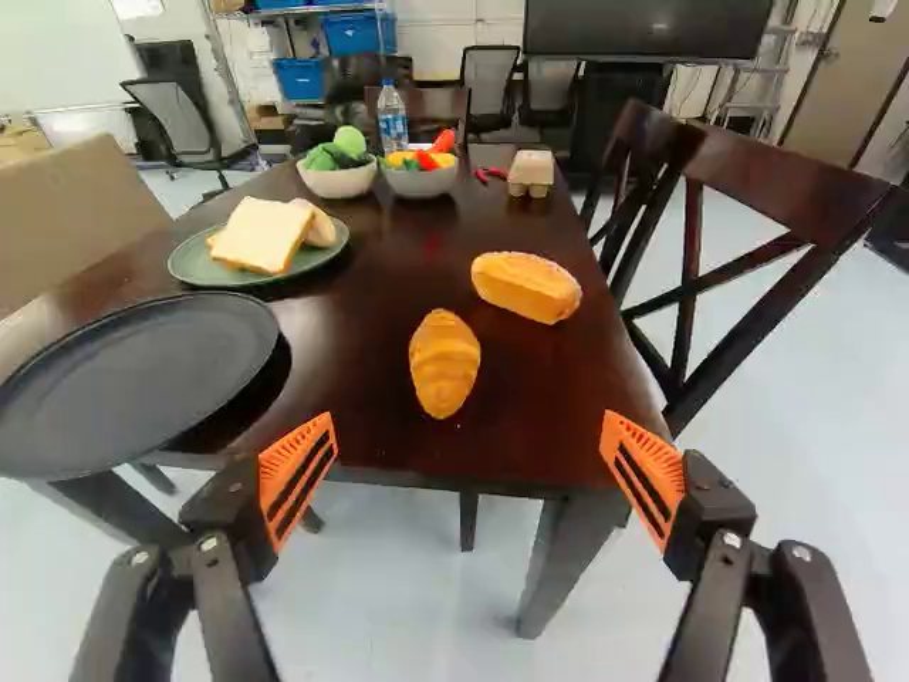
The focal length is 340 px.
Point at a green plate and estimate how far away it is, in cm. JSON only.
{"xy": [198, 260], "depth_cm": 50.3}
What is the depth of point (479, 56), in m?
2.331
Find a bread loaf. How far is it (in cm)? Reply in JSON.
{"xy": [527, 286], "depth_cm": 37.3}
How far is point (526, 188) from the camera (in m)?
0.731
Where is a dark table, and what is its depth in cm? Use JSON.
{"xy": [368, 318], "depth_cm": 40.5}
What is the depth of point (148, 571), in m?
0.097
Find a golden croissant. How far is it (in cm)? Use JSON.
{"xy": [445, 363], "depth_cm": 29.4}
